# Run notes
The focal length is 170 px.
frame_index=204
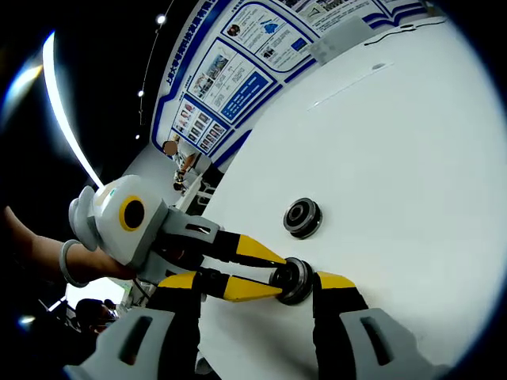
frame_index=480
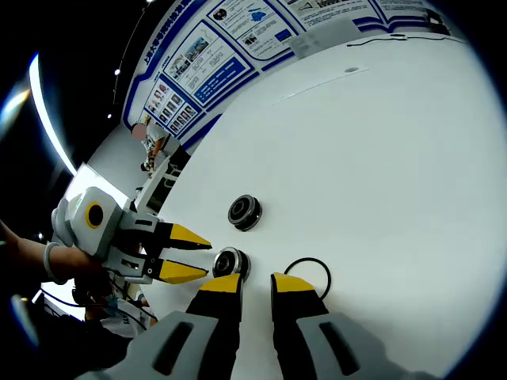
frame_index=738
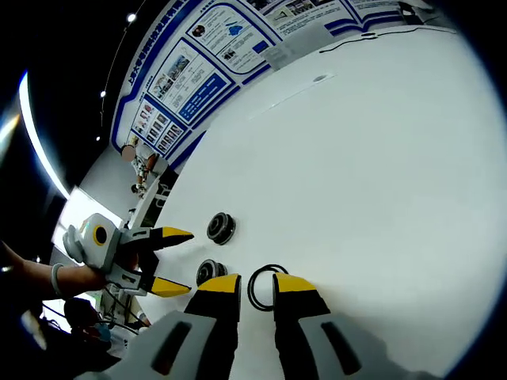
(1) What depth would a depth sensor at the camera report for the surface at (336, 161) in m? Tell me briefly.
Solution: 0.168 metres or so.
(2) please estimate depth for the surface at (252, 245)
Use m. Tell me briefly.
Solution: Close to 0.185 metres.
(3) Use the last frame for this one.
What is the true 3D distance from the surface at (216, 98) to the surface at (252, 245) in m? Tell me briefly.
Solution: Around 2.448 metres.
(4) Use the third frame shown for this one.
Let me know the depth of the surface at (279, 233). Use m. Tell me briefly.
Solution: 0.170 metres or so.
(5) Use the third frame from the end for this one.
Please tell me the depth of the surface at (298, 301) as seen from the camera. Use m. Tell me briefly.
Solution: 0.123 metres or so.
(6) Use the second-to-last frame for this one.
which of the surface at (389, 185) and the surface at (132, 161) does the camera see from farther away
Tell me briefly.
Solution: The farther one is the surface at (132, 161).
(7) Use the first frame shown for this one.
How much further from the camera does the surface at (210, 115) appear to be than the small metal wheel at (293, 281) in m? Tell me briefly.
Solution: Looks like 2.478 metres.
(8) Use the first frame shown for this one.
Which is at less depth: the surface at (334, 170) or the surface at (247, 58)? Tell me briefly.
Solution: The nearer one is the surface at (334, 170).
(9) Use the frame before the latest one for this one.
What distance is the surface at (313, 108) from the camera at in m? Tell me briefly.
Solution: Estimated at 0.271 metres.
